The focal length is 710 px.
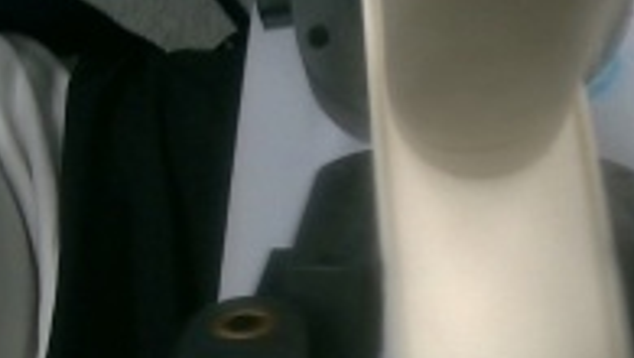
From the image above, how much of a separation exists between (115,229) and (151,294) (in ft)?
0.10

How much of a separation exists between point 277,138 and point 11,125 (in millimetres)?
125

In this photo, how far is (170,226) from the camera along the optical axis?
28.4cm

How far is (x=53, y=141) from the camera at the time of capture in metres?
0.30

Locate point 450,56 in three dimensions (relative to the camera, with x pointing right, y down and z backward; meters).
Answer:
(0.016, -0.015, -0.083)

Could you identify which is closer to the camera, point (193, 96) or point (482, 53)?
point (482, 53)

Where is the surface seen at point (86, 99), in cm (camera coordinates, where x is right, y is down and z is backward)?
(-9.6, -3.4, -31.7)

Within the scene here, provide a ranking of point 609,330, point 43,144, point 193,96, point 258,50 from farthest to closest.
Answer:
point 193,96 → point 43,144 → point 258,50 → point 609,330

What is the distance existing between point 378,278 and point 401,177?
0.02m

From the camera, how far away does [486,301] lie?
0.08 metres

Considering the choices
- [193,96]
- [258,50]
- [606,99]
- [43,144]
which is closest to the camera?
[606,99]

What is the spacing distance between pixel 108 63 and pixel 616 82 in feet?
0.73

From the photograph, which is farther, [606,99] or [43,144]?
[43,144]

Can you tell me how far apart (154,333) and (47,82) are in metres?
0.13

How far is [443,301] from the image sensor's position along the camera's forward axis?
0.275ft

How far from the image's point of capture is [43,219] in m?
0.27

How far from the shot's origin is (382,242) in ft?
0.29

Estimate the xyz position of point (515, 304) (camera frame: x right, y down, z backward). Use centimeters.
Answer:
(2.4, 1.5, -8.2)

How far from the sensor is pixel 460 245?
87mm

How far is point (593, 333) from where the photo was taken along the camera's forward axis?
7.8cm

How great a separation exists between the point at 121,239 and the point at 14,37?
0.12 m

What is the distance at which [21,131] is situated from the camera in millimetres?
294

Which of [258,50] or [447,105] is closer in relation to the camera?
[447,105]
